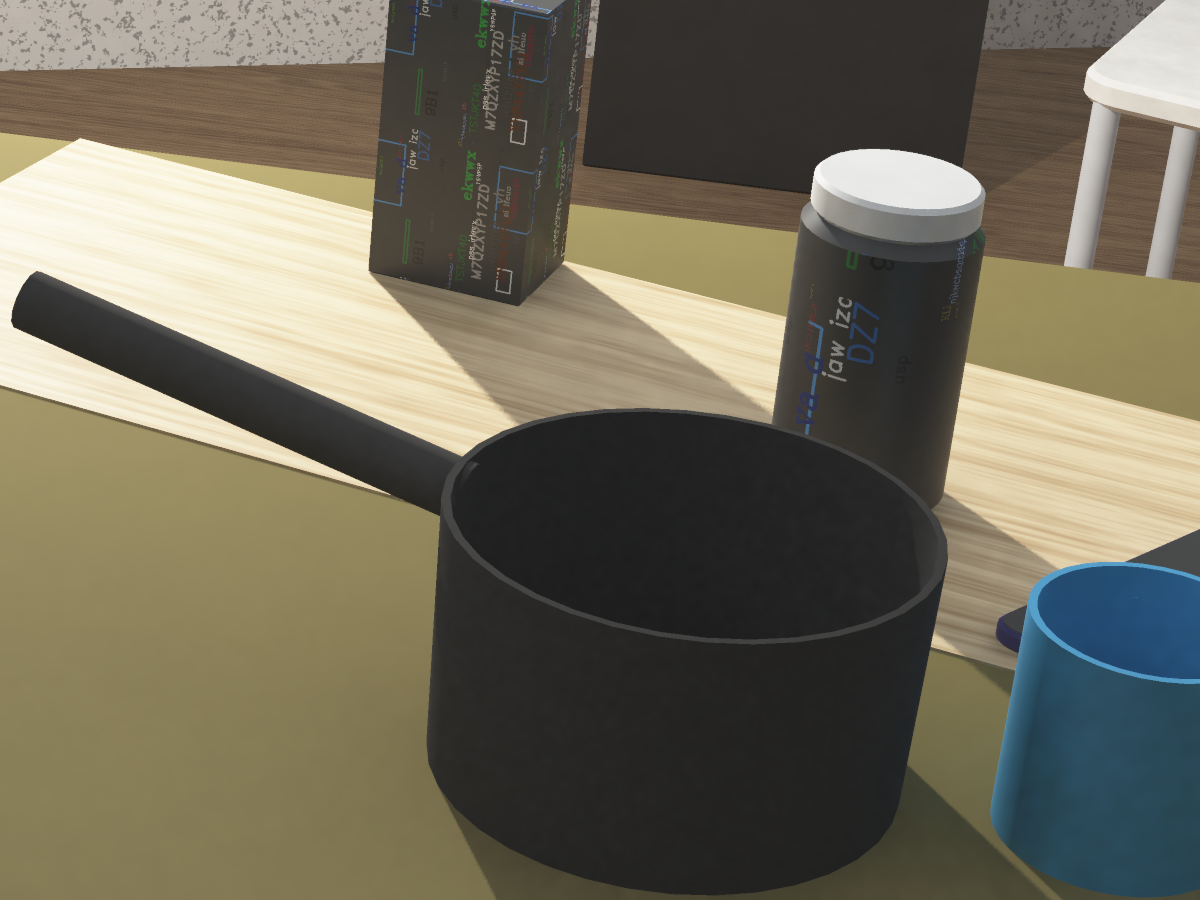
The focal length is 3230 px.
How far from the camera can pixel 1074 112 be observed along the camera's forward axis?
4.404m

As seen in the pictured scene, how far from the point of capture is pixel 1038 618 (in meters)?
1.068

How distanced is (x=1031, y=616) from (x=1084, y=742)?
0.045 m

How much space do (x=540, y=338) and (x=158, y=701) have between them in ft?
1.192

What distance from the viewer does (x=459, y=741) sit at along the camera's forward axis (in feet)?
3.502

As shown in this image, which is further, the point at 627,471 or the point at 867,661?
the point at 627,471

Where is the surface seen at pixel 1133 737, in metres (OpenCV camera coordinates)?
(0.173, 0.093, 1.047)

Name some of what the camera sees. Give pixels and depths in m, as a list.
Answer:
- pot [641, 547]: 1.173 m
- jar [883, 310]: 1.251 m

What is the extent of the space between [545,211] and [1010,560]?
30.2cm

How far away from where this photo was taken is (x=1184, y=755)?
3.446 ft

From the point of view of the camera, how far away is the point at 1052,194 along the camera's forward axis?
13.471ft

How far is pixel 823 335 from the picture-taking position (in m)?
1.265

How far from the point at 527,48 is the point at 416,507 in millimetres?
244

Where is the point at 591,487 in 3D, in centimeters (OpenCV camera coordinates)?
(-0.3, 1.3, 115.7)

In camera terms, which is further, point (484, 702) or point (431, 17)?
point (431, 17)

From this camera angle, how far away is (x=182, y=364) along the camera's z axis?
3.650 feet

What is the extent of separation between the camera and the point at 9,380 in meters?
1.338
